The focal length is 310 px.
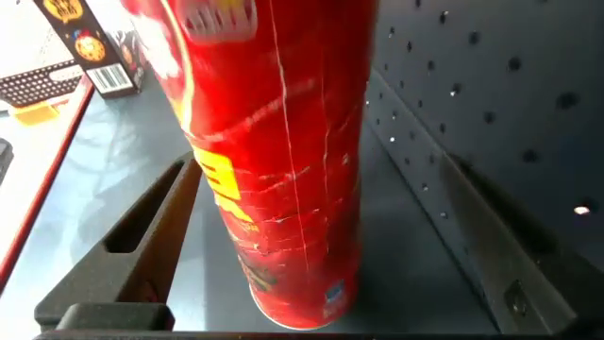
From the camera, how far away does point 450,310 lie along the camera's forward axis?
17.0 cm

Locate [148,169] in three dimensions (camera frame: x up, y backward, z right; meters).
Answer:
(0.002, -0.259, -0.128)

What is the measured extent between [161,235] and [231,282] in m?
0.11

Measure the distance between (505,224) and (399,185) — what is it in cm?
14.9

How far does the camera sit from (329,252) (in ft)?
0.40

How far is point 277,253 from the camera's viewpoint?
116 mm

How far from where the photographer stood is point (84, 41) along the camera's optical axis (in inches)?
11.92

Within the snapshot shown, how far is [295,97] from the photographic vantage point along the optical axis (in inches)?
2.91

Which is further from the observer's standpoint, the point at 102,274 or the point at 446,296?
the point at 446,296

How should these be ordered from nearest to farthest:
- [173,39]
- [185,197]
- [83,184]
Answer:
[173,39] → [185,197] → [83,184]

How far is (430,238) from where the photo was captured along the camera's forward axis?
20.1cm

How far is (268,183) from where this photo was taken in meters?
0.09

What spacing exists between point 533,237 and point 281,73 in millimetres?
77

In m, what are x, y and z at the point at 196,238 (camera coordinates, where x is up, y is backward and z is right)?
(-0.047, -0.216, -0.073)

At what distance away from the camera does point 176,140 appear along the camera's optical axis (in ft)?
0.93

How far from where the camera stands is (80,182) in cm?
25.8

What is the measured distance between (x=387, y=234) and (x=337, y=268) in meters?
0.09

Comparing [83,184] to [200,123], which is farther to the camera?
[83,184]

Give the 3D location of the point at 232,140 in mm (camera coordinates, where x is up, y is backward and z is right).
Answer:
(8, -80, -18)

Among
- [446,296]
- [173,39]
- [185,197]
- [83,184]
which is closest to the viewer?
[173,39]

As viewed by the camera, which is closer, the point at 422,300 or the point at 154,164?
the point at 422,300

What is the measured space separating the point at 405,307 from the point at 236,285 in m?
0.10

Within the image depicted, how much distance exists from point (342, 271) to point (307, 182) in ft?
0.20
